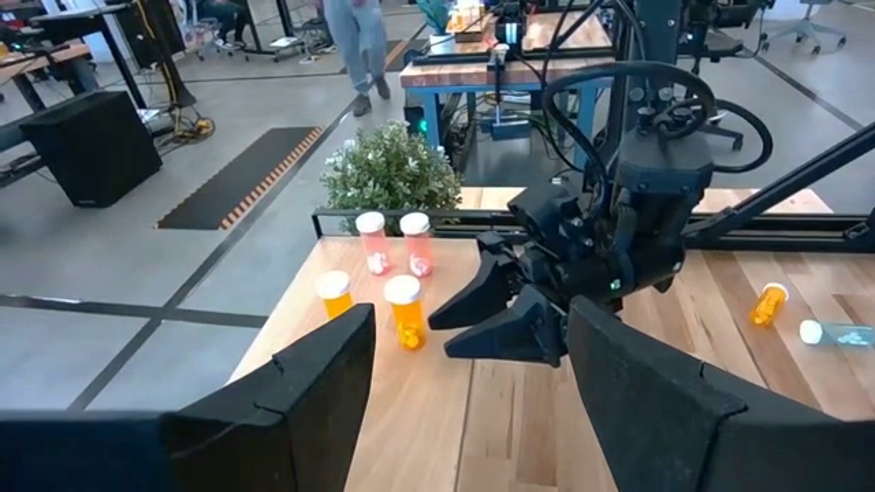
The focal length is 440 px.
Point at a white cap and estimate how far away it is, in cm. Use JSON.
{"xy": [402, 287], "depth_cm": 33.6}
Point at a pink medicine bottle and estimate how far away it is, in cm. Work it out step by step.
Position in the image: (369, 220)
Opposite edges: (368, 212), (378, 274)
Size in the image = sqrt((378 - 368)^2 + (274 - 212)^2) = 63 px
Physical size: about 6.4 cm
Depth = focal length * physical size / size in the image = 440 * 6.4 / 63 = 44.7 cm
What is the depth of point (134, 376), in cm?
165.3
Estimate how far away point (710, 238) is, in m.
0.645
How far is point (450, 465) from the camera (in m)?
0.284
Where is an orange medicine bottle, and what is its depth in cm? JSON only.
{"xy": [773, 295], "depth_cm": 53.8}
